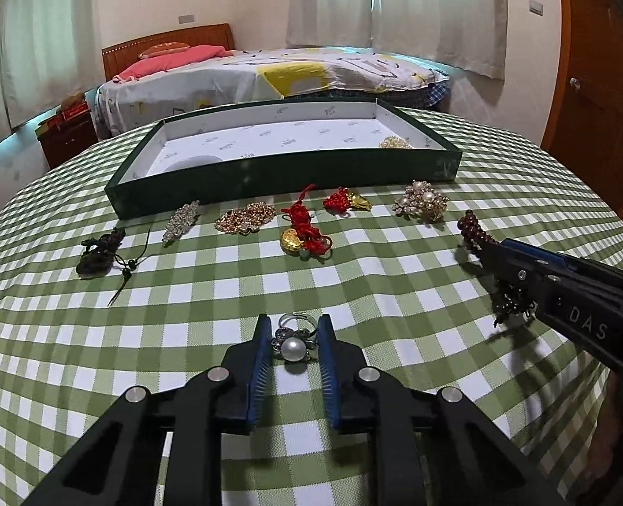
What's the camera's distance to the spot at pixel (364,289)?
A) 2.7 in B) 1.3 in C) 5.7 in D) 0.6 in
C

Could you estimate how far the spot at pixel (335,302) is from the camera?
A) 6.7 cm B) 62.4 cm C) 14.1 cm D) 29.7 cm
C

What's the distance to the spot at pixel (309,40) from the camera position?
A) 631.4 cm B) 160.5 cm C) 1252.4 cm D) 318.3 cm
B

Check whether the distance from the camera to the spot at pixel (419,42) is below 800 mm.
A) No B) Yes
A

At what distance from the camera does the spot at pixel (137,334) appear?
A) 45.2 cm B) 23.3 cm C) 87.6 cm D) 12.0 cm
D

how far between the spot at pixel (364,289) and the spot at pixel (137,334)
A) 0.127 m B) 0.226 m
A

